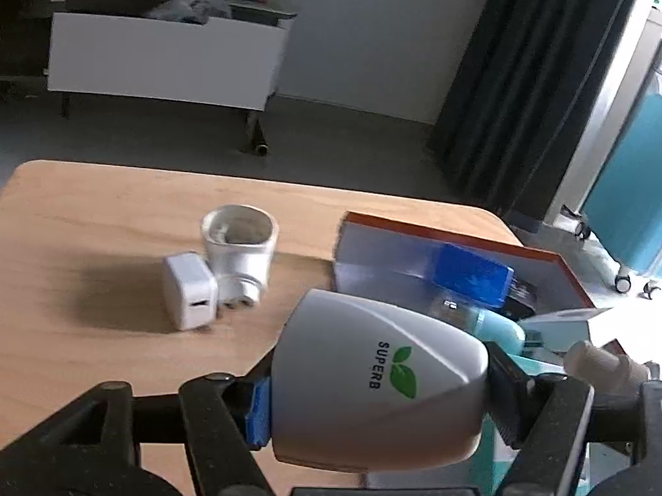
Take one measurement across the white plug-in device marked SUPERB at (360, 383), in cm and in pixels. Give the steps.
Actual span ≈ 5.4 cm
Opposite edges: (271, 373), (485, 399)
Apparent span = √((485 - 271)² + (399 - 373)²) = 216 px
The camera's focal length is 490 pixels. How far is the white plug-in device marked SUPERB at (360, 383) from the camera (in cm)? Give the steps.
Depth = focal length × actual span / apparent span = 490 × 5.4 / 216 = 12.2 cm
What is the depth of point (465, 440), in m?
0.116
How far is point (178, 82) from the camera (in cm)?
107.1
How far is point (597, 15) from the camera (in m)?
1.135
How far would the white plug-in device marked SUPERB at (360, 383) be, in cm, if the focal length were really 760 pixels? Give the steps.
Depth = focal length × actual span / apparent span = 760 × 5.4 / 216 = 19.0 cm
